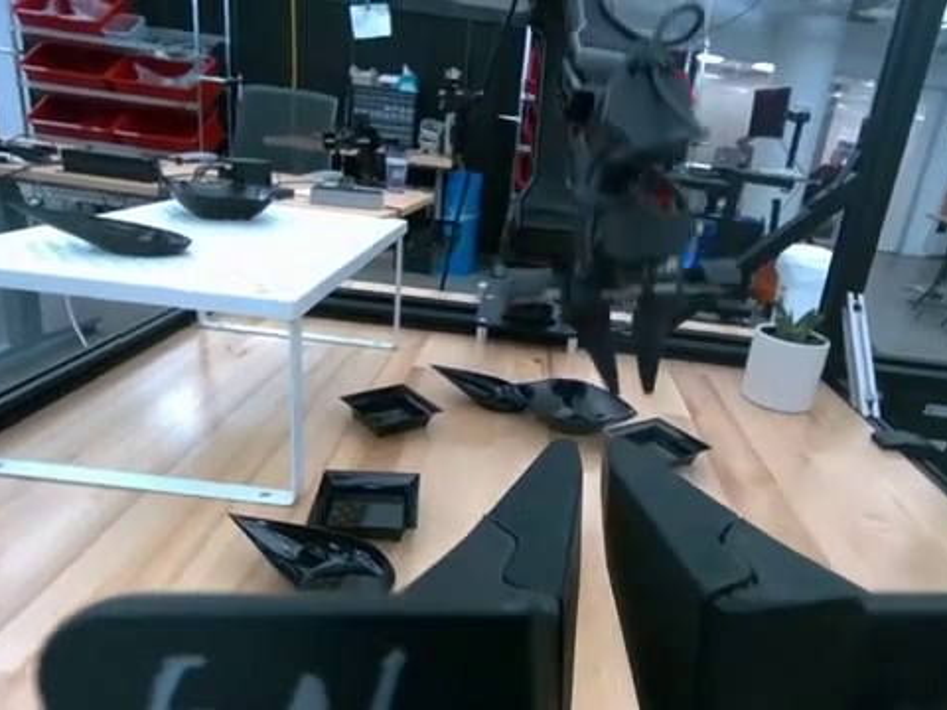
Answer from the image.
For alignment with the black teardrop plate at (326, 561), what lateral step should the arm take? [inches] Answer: 4.7 in to the left.
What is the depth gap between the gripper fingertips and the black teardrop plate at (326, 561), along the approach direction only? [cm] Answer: 17.7 cm.
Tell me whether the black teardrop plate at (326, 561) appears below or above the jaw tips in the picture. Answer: Below.
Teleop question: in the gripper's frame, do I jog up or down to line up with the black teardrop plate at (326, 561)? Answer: Down.
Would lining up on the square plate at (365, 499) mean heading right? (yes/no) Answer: No.
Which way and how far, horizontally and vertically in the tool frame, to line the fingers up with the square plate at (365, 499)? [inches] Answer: 4.6 in to the left; 6.3 in down.
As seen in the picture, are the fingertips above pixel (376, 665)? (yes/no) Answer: Yes.
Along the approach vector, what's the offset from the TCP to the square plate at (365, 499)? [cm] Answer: 24.7 cm.
